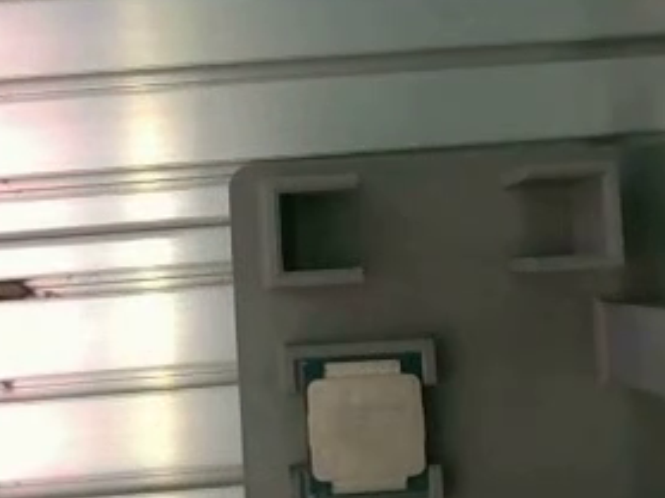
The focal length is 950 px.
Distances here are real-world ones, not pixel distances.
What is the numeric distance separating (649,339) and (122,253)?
0.199 m

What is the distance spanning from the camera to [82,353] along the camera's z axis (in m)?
0.372

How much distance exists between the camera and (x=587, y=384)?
0.377 m

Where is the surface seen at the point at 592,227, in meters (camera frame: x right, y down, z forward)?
(0.096, -0.008, 0.353)

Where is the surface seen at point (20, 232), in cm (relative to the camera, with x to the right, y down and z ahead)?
(-12.4, -0.7, 37.1)

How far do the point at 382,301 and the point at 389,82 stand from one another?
8.8 centimetres

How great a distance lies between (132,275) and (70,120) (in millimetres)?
67

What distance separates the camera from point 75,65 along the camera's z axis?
37.1 cm

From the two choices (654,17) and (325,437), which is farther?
(654,17)

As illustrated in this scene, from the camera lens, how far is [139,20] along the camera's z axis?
373 millimetres

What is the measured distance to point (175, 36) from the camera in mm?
373

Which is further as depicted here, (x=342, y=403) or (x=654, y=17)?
(x=654, y=17)

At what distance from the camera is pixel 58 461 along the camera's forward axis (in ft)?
1.220

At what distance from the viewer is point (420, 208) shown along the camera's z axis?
37.3 centimetres

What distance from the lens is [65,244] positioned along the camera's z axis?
0.372 metres

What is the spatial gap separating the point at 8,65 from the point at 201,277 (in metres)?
0.115

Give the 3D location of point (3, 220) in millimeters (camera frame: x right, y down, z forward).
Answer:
(-131, -12, 371)

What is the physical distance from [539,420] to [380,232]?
0.097 metres

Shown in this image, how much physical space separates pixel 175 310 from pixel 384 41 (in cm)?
13.6

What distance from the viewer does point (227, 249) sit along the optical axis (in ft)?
1.230
